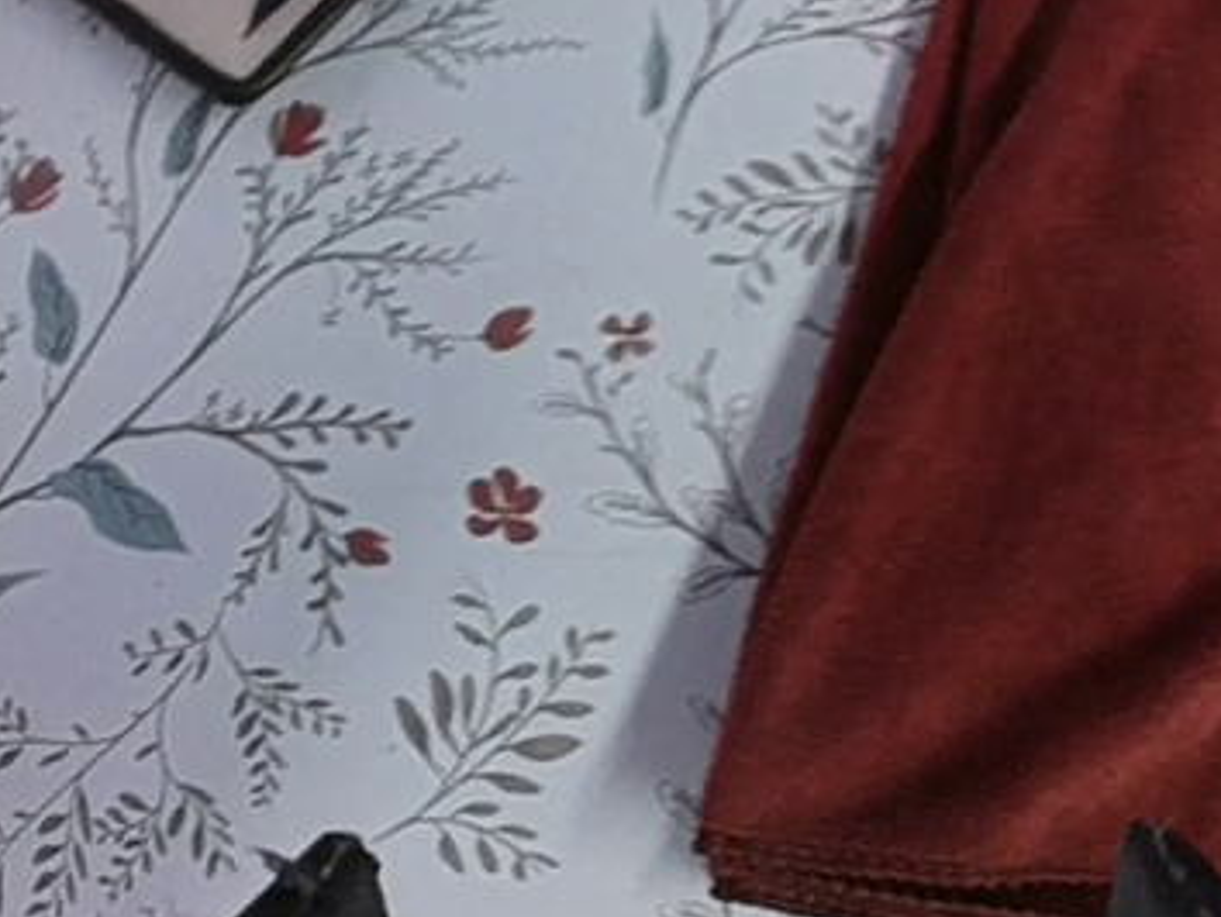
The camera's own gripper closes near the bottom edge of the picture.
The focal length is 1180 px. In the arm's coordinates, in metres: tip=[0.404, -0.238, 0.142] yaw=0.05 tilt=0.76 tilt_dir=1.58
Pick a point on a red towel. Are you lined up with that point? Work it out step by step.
Red towel: pixel (1115, 501)
Going straight down, the gripper lands at: (731, 774)
Gap right in the picture ≈ 0.080 m
Gap up in the picture ≈ 0.053 m
Picture right, in the arm's axes = (cos(yaw), sin(yaw)) = (cos(0.05), sin(0.05)) = (0.999, 0.050)
Picture up, in the arm's axes = (-sin(yaw), cos(yaw)) = (-0.050, 0.999)
Move = gap right * picture right + gap up * picture up = 0.080 * (0.999, 0.050) + 0.053 * (-0.050, 0.999) = (0.077, 0.057) m
Target = tip + move = (0.404, -0.238) + (0.077, 0.057) = (0.481, -0.181) m
Distance to move = sqrt(0.077^2 + 0.057^2) = 0.096 m
Lined up (within 0.02 m)? 0.096 >= 0.02, so no
